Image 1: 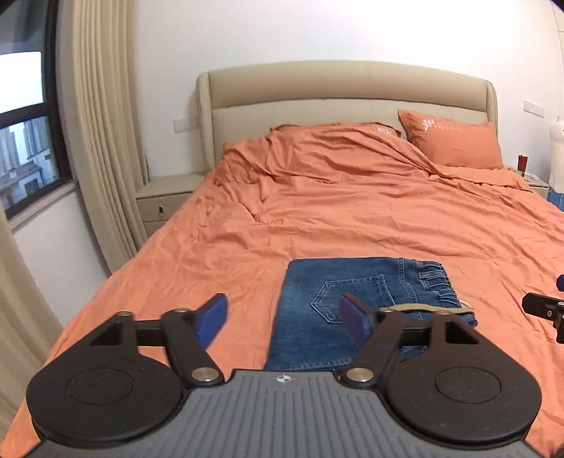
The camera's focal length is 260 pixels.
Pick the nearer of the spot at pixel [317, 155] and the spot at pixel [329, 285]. The spot at pixel [329, 285]
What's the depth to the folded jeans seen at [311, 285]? Roughly 48.8 centimetres
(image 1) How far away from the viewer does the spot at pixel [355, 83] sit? Roughly 127.7 centimetres
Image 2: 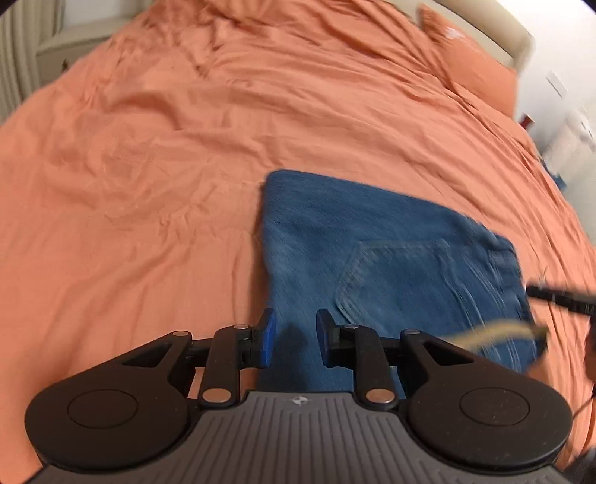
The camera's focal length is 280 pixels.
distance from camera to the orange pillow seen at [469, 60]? Roughly 80.7 centimetres
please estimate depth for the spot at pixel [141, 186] Roughly 21.4 centimetres
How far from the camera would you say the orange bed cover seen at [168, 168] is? Roughly 23.4 centimetres
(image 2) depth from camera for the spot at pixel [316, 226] Roughly 23.0 centimetres
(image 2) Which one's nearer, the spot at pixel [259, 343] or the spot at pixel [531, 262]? The spot at pixel [259, 343]
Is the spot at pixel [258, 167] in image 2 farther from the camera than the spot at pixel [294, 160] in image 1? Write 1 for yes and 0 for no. 0
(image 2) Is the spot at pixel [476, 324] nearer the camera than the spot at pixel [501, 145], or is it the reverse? The spot at pixel [476, 324]
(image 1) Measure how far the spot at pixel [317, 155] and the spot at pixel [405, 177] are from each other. Roughly 40.0 centimetres
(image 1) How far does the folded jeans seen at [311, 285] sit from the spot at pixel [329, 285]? Roughly 3.4 centimetres
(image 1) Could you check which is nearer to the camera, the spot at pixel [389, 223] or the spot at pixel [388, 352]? The spot at pixel [388, 352]
